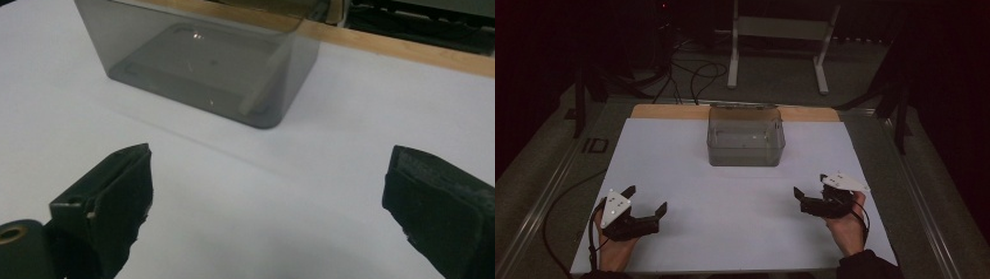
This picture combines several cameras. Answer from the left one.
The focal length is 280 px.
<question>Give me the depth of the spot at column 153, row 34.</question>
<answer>9.7 in</answer>
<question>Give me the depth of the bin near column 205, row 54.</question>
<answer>9.3 in</answer>
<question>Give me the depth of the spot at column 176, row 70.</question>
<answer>10.5 in</answer>
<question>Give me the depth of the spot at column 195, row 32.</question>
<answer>8.9 in</answer>
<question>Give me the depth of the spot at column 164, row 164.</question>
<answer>9.5 in</answer>
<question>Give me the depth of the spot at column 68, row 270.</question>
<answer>2.5 in</answer>
